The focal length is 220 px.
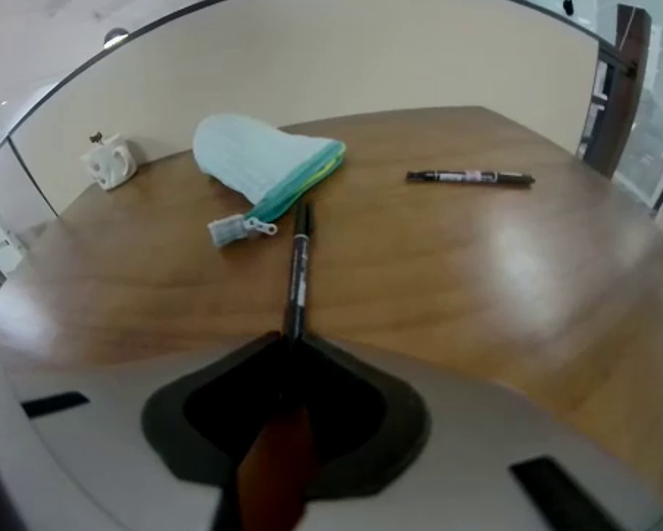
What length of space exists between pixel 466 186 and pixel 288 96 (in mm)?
342

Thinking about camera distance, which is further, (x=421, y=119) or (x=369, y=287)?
(x=421, y=119)

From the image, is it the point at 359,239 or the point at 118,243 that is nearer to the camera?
the point at 359,239

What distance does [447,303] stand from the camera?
0.419 feet

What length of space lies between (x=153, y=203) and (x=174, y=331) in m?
0.22

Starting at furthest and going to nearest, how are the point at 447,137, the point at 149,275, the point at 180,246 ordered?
the point at 447,137 → the point at 180,246 → the point at 149,275

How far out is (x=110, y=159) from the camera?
25.8 centimetres

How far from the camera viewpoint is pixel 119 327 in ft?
0.41

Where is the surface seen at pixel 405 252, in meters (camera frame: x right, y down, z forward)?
(0.051, -0.008, 0.155)

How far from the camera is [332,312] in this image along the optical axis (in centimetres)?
13.1

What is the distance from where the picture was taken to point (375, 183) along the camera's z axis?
21.3 centimetres

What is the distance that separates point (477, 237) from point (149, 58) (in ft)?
1.83

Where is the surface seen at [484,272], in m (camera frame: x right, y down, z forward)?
(0.101, 0.008, 0.137)

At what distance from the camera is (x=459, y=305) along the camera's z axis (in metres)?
0.13

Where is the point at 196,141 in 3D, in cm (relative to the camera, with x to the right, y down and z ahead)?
(-17.5, -15.7, 22.4)

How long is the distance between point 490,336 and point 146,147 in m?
0.61

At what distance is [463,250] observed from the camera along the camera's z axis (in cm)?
15.0

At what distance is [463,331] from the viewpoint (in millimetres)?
116

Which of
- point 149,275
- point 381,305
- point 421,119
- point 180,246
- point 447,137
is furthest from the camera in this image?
point 421,119

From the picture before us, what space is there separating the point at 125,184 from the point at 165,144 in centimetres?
12.2

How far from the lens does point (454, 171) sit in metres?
0.22

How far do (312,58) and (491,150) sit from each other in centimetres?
32.8

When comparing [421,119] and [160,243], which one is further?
[421,119]
